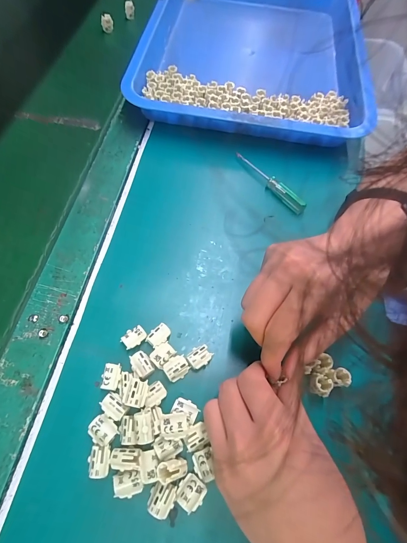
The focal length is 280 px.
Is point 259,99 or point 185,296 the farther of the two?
point 259,99

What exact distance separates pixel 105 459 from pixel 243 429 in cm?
11.4

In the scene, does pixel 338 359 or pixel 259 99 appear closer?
pixel 338 359

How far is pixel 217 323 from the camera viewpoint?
27.9 cm

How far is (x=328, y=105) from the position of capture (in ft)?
1.350

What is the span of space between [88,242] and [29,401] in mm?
168

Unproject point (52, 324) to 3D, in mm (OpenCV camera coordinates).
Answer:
(-147, 52, 259)

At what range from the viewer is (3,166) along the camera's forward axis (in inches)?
16.38

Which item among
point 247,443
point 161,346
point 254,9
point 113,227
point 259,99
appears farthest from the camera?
point 254,9

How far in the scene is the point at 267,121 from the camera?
364 mm

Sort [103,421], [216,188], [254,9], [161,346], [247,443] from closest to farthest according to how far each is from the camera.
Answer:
[247,443] < [103,421] < [161,346] < [216,188] < [254,9]

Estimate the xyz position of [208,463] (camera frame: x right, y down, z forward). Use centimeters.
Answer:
(0.4, 15.0, 20.8)

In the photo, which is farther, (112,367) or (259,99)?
(259,99)

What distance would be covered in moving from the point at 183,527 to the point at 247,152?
405 millimetres

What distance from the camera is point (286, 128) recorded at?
367mm

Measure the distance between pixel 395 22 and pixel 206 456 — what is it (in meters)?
1.879

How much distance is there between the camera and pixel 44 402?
0.745 ft

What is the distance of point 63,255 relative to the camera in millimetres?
297

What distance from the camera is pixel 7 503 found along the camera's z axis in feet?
0.631

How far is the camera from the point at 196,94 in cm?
40.4

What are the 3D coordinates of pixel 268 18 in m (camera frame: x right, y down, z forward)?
(0.123, -0.486, 0.580)

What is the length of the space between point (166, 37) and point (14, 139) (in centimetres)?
29.9

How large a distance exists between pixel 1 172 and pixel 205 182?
0.317 metres
